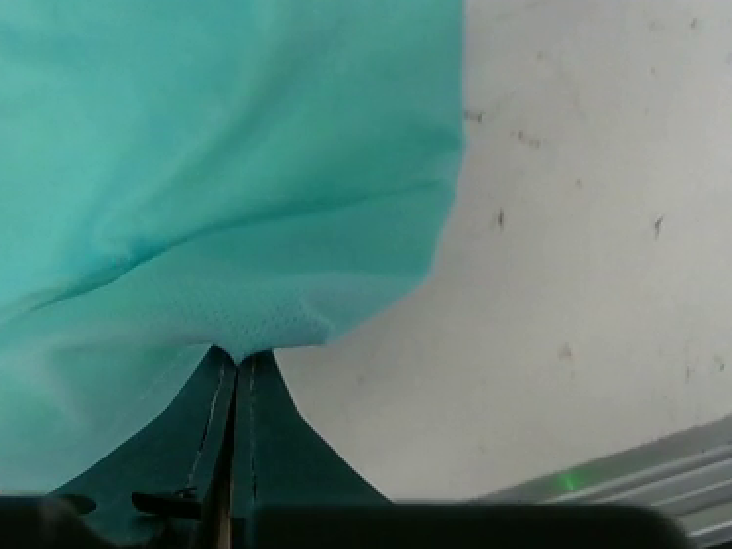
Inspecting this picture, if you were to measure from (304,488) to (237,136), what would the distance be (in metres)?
0.154

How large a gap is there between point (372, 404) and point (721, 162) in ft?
0.439

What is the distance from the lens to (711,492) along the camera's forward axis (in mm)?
316

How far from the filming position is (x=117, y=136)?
0.215m

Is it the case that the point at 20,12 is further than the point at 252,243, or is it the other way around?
the point at 252,243

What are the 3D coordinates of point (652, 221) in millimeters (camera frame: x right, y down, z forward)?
(89, -17, 254)

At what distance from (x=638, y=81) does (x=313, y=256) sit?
108mm

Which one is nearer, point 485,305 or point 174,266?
point 174,266

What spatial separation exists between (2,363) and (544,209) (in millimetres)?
175

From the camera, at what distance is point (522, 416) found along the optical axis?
28.0cm

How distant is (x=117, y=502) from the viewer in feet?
0.240

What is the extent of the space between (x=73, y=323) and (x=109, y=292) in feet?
0.048

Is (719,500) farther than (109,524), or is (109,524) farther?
(719,500)

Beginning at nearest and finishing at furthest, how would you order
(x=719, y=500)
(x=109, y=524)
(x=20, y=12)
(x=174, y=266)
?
1. (x=109, y=524)
2. (x=20, y=12)
3. (x=174, y=266)
4. (x=719, y=500)

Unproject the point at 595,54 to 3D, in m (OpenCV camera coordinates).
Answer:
(0.065, -0.063, 0.229)

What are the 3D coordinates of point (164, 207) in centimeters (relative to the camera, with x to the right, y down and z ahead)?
(-6.0, -2.0, 22.4)

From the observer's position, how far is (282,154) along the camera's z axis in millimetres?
225

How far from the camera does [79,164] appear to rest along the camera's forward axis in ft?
0.710

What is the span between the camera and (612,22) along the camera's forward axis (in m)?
0.226

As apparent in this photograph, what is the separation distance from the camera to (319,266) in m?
0.240

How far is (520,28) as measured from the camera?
22.2 centimetres

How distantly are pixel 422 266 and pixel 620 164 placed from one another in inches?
2.65

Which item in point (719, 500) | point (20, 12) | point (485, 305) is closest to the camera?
point (20, 12)
